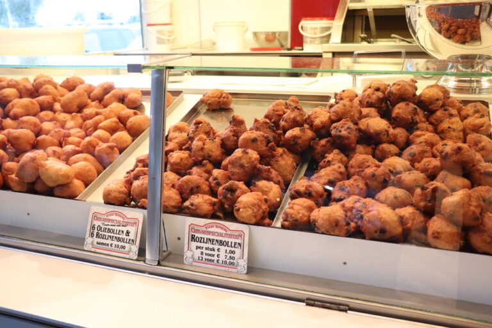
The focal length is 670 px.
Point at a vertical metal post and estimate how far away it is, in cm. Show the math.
Location: (155, 164)
Opposite edges: (153, 264), (159, 68)
Size in the image = sqrt((159 - 153)^2 + (264 - 68)^2) = 196 px
True size ≈ 47.1 cm
Depth = focal length * true size / size in the image = 670 * 47.1 / 196 = 161.0 cm
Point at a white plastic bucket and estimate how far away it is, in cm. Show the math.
Location: (315, 32)
Opposite edges: (305, 49), (324, 17)
Size in the image = sqrt((324 - 305)^2 + (49 - 17)^2) = 37 px
True size ≈ 25.0 cm
Depth = focal length * true size / size in the image = 670 * 25.0 / 37 = 452.7 cm
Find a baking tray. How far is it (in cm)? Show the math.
Location: (133, 145)
Opposite edges: (83, 200), (172, 91)
Size in the image = sqrt((172 - 83)^2 + (200 - 91)^2) = 141 px
True size ≈ 40.4 cm
Depth = focal length * true size / size in the image = 670 * 40.4 / 141 = 192.0 cm
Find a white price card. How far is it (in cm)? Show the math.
Location: (216, 245)
Opposite edges: (185, 236), (247, 253)
Size in the image = sqrt((247 - 185)^2 + (253 - 236)^2) = 64 px
True size ≈ 15.2 cm
Depth = focal length * true size / size in the image = 670 * 15.2 / 64 = 159.1 cm
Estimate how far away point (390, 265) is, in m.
1.464
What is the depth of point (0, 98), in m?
2.031
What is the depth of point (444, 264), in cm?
142.5
